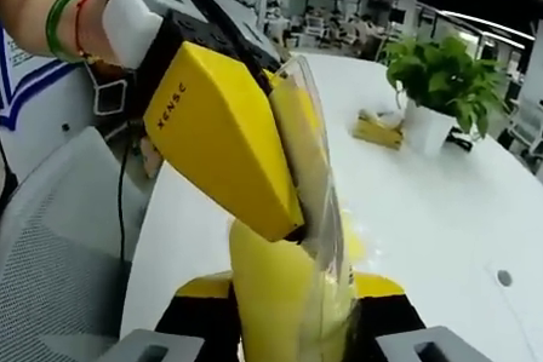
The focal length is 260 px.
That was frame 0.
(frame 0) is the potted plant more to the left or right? right
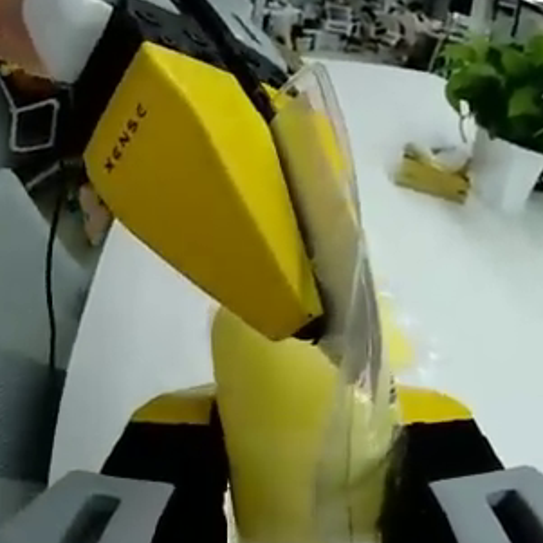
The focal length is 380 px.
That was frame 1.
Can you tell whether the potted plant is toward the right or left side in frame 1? right
